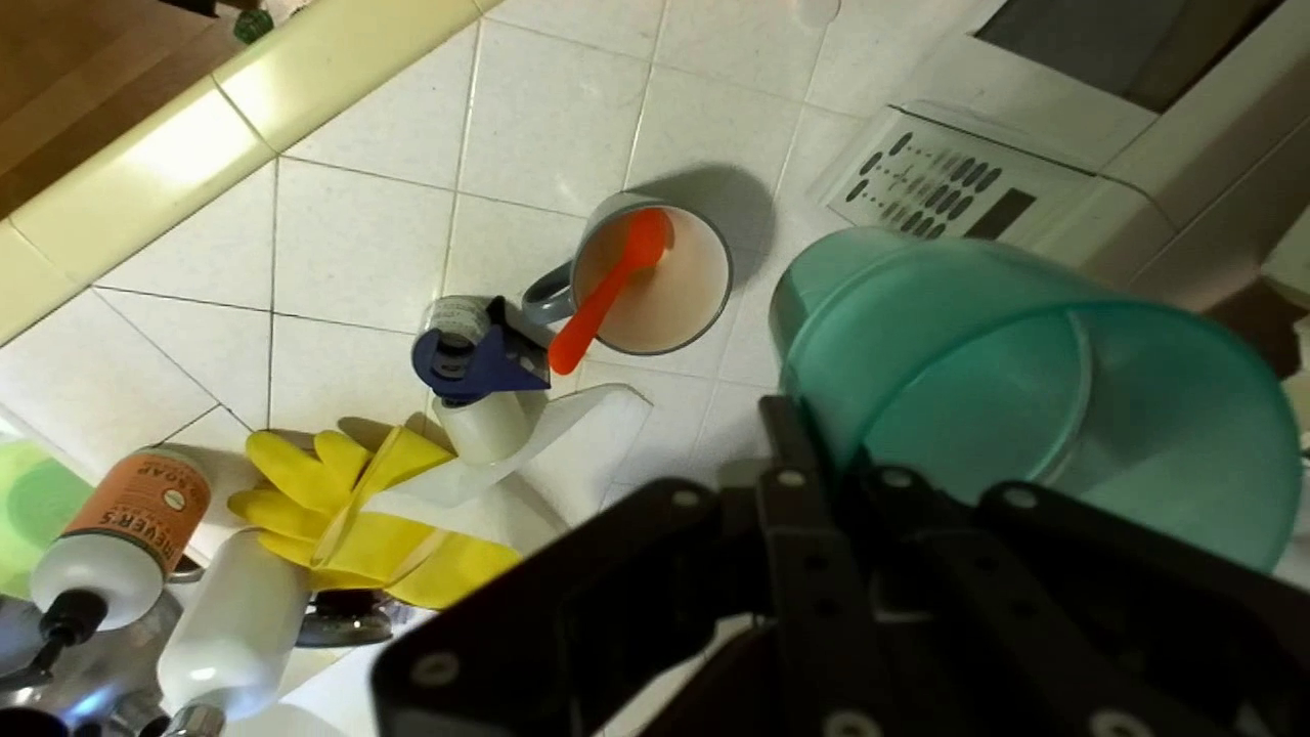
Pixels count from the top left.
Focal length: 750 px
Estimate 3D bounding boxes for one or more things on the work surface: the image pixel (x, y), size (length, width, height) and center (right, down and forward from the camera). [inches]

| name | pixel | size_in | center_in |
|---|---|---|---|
| white mug | [667, 306] | [4.3, 3.7, 3.9] | [-0.7, -2.8, 19.3] |

